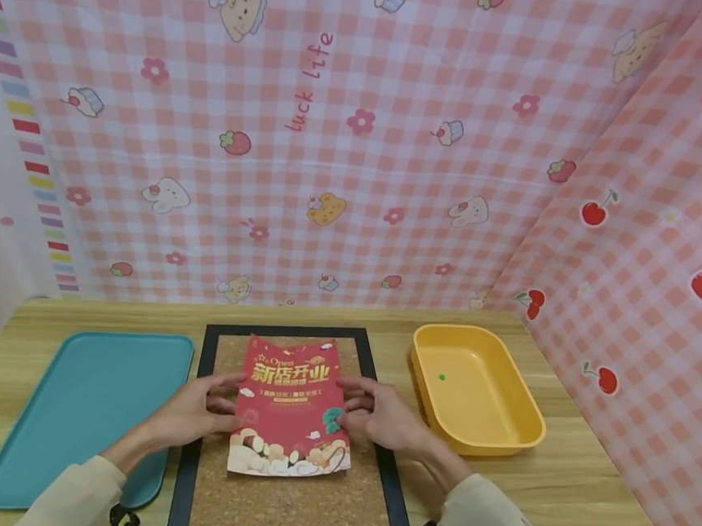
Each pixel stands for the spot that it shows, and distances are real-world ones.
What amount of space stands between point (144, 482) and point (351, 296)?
19.32 inches

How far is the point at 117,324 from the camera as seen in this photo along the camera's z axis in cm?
71.1

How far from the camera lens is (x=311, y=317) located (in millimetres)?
794

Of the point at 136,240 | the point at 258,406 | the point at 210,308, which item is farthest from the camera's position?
the point at 210,308

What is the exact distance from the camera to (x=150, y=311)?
29.38 inches

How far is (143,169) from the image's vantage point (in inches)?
23.09

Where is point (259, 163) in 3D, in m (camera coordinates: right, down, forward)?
(-0.141, -0.170, 0.621)

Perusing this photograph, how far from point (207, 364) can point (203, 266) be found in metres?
0.200

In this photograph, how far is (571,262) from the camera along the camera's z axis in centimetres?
75.6

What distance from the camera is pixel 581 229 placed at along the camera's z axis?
716mm

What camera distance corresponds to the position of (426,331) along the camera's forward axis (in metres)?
0.729

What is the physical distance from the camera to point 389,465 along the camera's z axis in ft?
1.886

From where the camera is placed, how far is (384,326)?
2.696 ft

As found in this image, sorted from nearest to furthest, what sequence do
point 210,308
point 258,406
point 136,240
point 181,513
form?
point 181,513, point 258,406, point 136,240, point 210,308

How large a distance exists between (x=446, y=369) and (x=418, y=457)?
24.8 centimetres

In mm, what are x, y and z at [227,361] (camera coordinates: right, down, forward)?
(-211, 188, 679)

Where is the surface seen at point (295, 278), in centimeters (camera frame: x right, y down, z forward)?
(-10.8, 3.2, 78.6)

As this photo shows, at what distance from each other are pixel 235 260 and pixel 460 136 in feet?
1.445

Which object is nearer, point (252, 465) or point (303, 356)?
point (252, 465)

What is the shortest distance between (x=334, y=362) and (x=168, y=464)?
291 millimetres

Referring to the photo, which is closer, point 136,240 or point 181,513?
point 181,513

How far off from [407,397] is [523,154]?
0.496m
